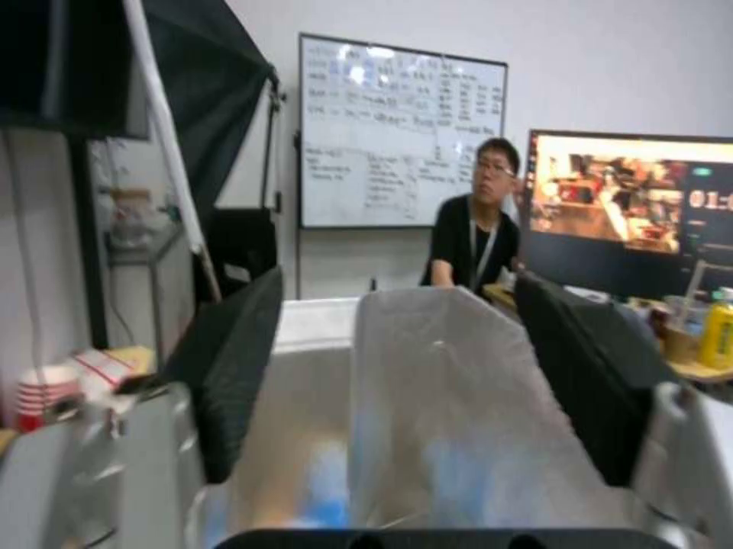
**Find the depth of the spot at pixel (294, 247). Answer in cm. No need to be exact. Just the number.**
257

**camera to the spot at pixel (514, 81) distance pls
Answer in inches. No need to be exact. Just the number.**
106

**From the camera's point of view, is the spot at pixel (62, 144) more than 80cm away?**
Yes.

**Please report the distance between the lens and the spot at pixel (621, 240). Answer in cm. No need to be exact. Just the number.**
111

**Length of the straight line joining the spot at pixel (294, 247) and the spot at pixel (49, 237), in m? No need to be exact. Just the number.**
1.66

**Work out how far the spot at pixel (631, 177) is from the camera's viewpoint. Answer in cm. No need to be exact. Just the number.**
110

